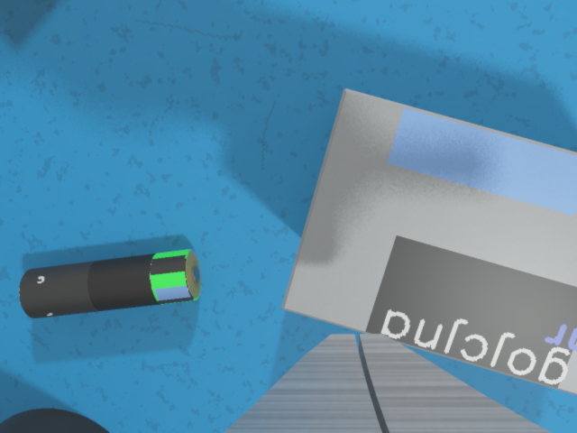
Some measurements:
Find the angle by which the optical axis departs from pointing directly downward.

12 degrees.

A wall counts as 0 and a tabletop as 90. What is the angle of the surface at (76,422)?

3 degrees.

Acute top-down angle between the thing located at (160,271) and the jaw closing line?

7 degrees.

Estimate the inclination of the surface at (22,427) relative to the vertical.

3 degrees.

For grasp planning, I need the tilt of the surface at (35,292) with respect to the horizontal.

16 degrees.

